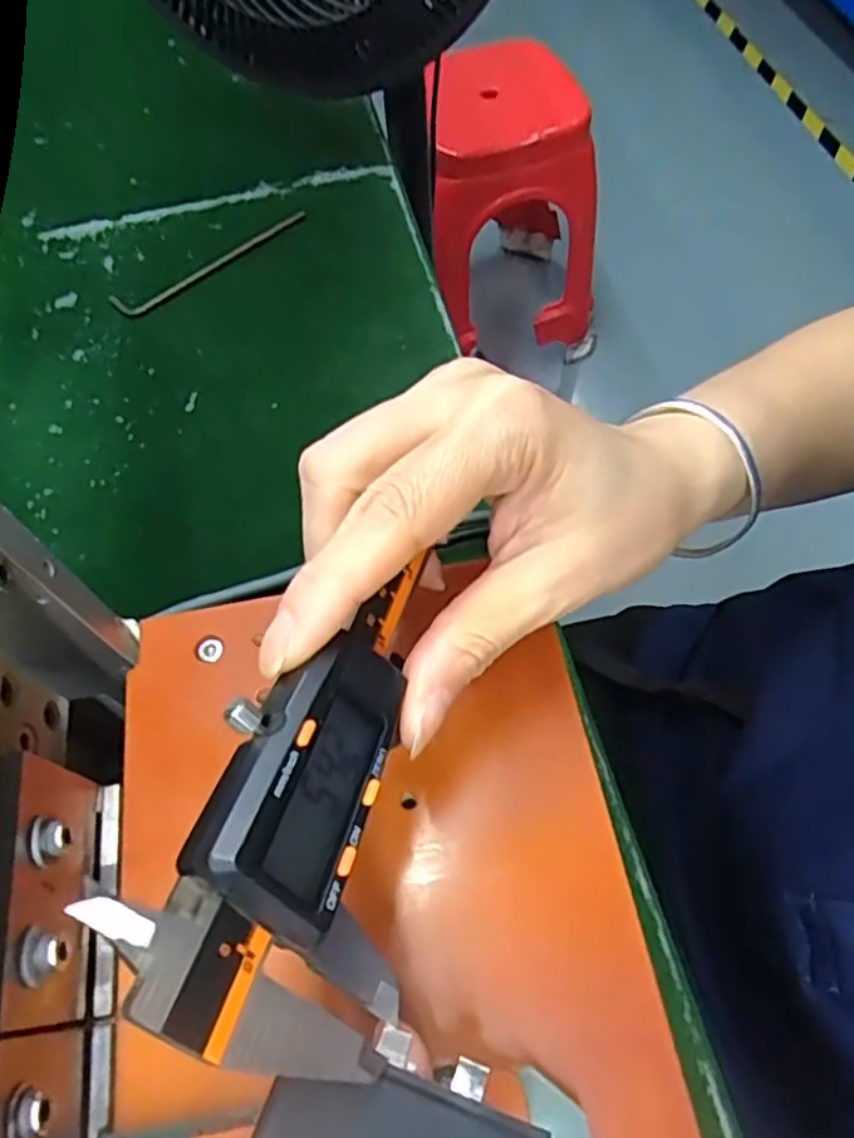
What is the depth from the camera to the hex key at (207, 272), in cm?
49.6
